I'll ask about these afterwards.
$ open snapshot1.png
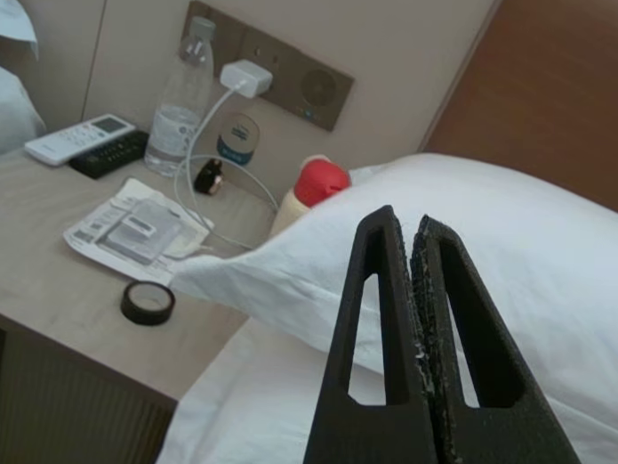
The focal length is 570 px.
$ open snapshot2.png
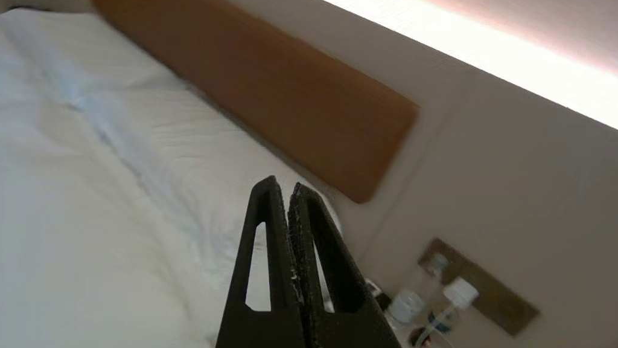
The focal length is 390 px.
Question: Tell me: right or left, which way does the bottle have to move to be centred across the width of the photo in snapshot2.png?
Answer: left

